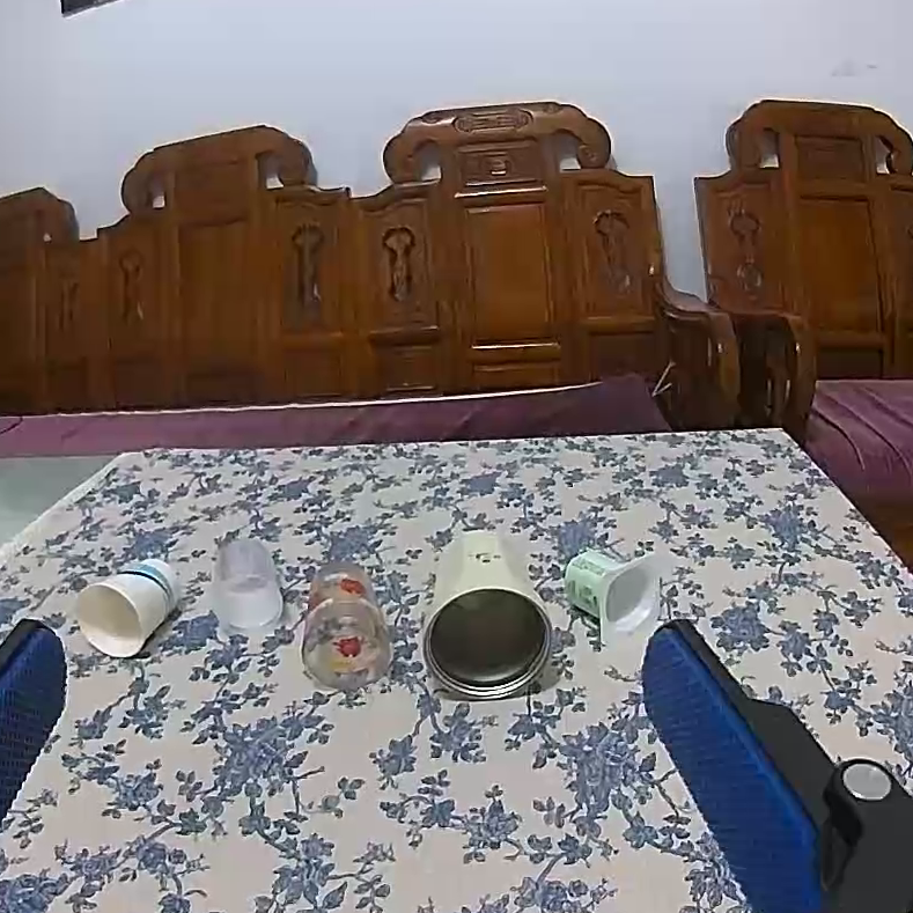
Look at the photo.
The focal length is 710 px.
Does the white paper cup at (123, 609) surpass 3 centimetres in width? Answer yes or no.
Yes.
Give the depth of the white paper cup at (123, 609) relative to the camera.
56.3 centimetres.
